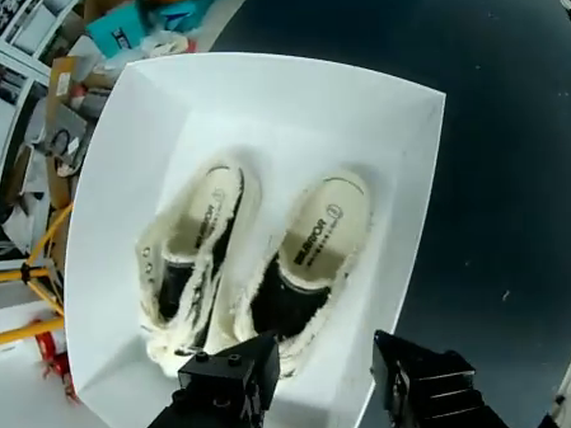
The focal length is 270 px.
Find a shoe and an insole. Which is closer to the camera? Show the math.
Shoe: at (294, 290), depth: about 21.8 cm
Insole: at (324, 233), depth: about 26.7 cm
Compare the depths: 21.8 < 26.7
Answer: shoe
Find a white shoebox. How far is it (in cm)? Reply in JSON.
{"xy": [299, 118], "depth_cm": 26.7}
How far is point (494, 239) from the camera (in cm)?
28.3
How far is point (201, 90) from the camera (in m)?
0.24
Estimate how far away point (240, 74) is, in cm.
19.3
